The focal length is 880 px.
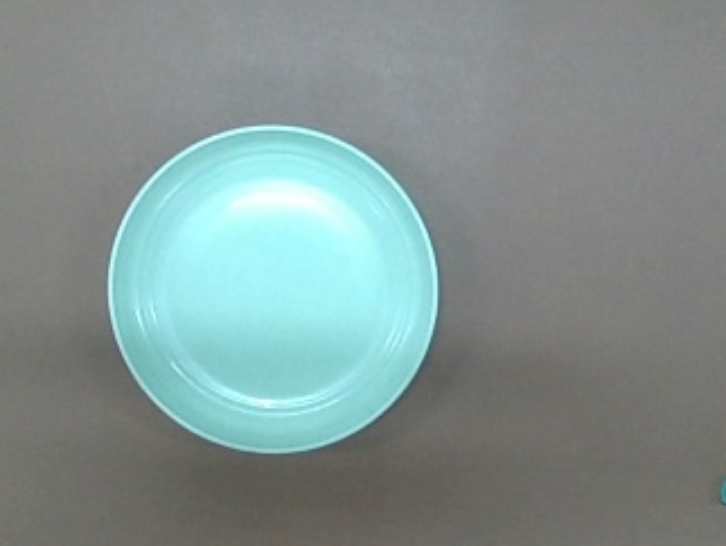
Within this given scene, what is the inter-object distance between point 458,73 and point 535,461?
0.25m

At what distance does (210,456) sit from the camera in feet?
1.82

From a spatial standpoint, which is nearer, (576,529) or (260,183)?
(260,183)

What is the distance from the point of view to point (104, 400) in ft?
1.80

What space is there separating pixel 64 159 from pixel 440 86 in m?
0.24

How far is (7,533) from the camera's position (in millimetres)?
555

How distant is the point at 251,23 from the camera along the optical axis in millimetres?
528

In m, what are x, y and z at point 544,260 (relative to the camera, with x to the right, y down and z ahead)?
(0.112, -0.008, 0.549)

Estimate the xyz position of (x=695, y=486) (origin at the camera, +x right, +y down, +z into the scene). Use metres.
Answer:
(0.210, 0.135, 0.566)

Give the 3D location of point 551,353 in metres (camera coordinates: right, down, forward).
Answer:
(0.117, 0.050, 0.555)

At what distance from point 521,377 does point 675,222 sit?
0.14 m

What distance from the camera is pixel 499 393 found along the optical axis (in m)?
0.56

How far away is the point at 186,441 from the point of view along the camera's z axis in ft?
1.81

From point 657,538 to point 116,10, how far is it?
0.47 metres

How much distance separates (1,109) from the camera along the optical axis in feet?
1.73

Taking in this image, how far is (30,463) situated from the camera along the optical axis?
551mm

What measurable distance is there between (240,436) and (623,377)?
24.2cm

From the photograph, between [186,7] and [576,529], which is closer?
[186,7]

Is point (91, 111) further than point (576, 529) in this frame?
No

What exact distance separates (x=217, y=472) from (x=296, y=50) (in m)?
0.27

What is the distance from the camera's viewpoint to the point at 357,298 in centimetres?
54.1
